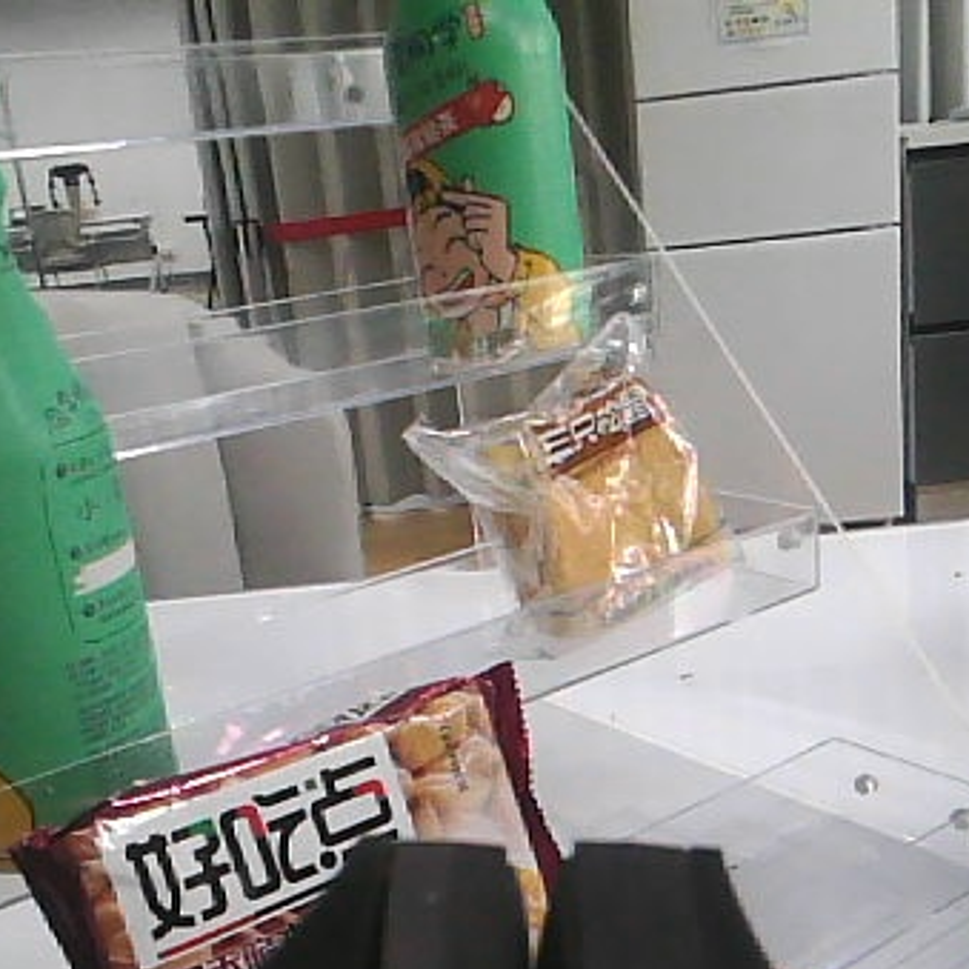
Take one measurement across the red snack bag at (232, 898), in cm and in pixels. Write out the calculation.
True size ~ 13.1 cm
Edges: (66, 957), (530, 794)
Size in pixels = sqrt((530 - 66)**2 + (957 - 794)**2) = 492 px
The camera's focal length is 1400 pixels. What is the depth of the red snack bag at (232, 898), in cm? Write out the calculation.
Distance from the camera = focal length * true size / size in pixels = 1400 * 13.1 / 492 = 37.3 cm
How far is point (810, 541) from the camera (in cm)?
54.3
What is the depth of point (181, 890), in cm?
34.2
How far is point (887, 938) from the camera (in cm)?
47.9
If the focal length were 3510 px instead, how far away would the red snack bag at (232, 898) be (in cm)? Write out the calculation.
Distance from the camera = focal length * true size / size in pixels = 3510 * 13.1 / 492 = 93.5 cm
